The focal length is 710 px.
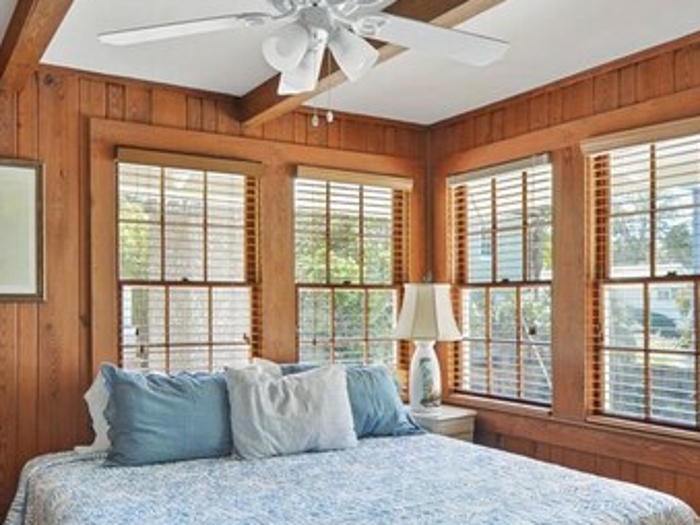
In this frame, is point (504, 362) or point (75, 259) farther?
point (504, 362)

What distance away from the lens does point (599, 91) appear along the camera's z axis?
3.62m

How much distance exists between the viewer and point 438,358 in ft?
14.8

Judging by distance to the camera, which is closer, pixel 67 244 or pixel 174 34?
pixel 174 34

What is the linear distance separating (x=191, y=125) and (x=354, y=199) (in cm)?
112

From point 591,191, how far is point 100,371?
101 inches

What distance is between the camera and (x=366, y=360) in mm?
4345

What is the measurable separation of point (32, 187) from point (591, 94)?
2.75 meters

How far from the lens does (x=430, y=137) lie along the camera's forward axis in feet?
15.2

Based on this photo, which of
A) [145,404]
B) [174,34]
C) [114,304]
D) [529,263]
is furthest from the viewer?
[529,263]

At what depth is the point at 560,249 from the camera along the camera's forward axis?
3770 mm

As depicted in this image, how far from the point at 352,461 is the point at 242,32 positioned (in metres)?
1.84

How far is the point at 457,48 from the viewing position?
7.53ft

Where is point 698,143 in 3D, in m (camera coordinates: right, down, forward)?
(1.49, -0.51, 3.23)

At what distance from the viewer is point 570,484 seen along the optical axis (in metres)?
2.65

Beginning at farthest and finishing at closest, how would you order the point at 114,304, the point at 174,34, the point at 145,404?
the point at 114,304
the point at 145,404
the point at 174,34

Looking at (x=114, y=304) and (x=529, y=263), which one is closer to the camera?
(x=114, y=304)

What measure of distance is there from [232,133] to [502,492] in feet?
7.57

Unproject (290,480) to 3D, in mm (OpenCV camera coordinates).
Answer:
(-230, 823, 2644)

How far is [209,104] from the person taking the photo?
3.75 metres

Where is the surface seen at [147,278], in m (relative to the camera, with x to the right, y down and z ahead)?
(-1.04, 0.08, 3.52)

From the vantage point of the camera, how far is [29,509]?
2.67 metres

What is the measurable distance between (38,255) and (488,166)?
2.51m
